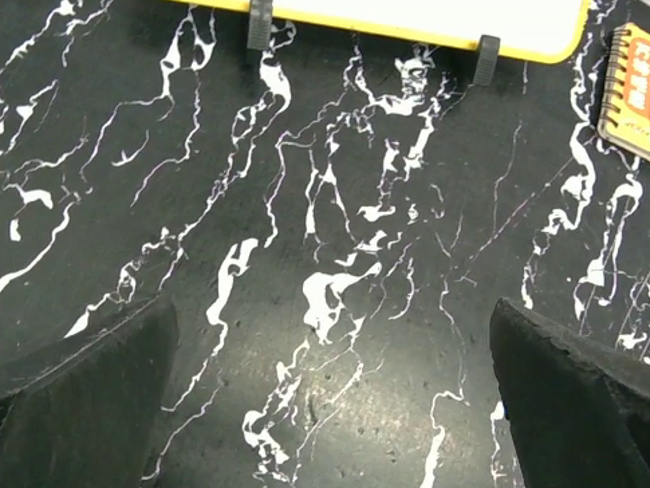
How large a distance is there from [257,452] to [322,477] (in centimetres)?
3.6

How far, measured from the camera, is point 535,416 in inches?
4.41

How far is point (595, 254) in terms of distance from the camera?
349 mm

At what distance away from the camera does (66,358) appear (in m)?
0.099

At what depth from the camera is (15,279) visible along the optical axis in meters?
0.264

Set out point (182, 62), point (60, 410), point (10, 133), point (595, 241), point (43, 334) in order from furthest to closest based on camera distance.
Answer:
1. point (595, 241)
2. point (182, 62)
3. point (10, 133)
4. point (43, 334)
5. point (60, 410)

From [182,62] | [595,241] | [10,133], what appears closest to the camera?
[10,133]

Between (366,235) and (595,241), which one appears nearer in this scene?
(366,235)

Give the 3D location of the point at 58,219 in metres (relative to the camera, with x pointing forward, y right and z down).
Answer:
(0.277, -0.139, -0.013)

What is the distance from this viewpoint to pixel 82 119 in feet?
0.964

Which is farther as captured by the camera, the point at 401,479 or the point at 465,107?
the point at 465,107

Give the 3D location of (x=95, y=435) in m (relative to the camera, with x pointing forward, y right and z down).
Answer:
(0.102, -0.044, 0.037)

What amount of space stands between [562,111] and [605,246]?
0.333 ft

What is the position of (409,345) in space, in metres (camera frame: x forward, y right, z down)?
(0.302, 0.049, 0.058)

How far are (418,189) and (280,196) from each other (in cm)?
8.8

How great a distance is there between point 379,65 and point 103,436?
11.86 inches

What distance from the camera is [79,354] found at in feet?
0.331

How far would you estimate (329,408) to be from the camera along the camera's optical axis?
28.2cm

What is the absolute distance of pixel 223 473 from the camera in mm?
262

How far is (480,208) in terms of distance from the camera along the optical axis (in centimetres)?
33.7

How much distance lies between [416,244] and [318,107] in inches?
4.12

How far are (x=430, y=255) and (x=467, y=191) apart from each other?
5.3 centimetres

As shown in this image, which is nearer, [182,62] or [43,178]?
[43,178]
